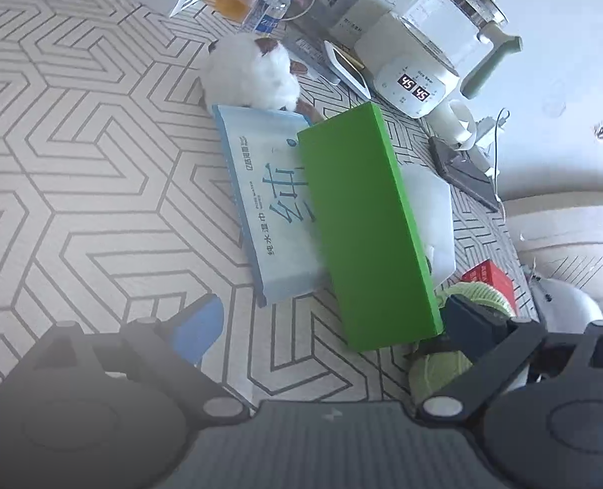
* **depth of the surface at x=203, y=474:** 49 millimeters
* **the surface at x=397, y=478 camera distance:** 46 millimeters
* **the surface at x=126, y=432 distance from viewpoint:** 56 millimeters
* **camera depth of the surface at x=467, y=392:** 67 millimeters
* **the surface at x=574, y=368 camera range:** 65 millimeters
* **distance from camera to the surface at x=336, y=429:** 59 millimeters
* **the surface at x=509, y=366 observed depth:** 73 millimeters
